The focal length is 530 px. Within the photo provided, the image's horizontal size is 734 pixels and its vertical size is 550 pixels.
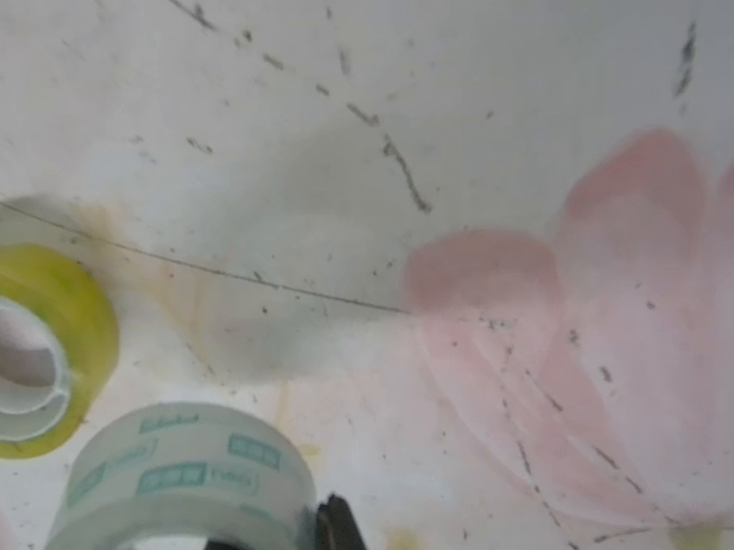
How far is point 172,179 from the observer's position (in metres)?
0.118

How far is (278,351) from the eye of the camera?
0.444 feet

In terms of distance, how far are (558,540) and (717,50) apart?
4.67 inches

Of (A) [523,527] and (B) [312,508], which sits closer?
(B) [312,508]

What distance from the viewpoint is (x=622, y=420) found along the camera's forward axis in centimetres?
15.0

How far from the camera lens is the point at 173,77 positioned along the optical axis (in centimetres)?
11.0

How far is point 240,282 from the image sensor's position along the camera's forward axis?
0.128m

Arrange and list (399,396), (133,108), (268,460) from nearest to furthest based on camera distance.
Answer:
(268,460) → (133,108) → (399,396)

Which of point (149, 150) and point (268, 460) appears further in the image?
point (149, 150)

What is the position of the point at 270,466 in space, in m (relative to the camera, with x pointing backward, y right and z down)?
(-0.086, -0.016, 0.028)

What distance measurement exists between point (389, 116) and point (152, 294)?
7.0 centimetres

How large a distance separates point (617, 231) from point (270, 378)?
0.288 feet

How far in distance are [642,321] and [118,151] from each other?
128 mm

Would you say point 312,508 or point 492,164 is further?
point 492,164

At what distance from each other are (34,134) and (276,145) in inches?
2.23

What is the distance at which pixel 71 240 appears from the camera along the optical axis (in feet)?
0.395

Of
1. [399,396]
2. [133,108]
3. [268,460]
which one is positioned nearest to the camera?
[268,460]

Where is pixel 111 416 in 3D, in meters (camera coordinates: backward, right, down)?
(-0.139, -0.070, 0.036)

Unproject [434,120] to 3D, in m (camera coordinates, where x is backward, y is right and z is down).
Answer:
(-0.119, 0.014, -0.032)

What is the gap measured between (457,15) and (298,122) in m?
0.039

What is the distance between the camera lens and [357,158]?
12.0 cm

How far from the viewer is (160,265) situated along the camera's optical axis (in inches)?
4.91

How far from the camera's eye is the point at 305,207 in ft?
0.403
